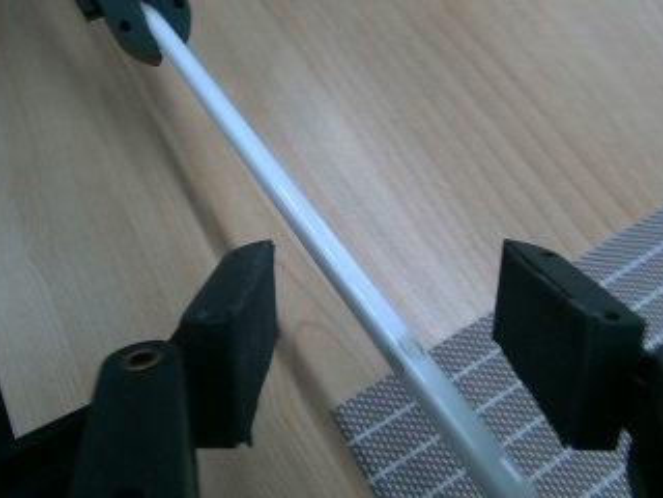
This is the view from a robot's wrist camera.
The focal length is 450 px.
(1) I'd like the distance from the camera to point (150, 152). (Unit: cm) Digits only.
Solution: 18.7
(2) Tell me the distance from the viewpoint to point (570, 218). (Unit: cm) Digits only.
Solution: 17.2
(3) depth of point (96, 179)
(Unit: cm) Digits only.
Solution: 18.3
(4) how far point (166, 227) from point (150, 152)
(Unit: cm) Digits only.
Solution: 3.5
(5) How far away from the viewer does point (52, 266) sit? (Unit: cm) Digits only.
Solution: 17.1
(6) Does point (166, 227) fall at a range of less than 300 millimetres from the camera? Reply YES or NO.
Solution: YES.
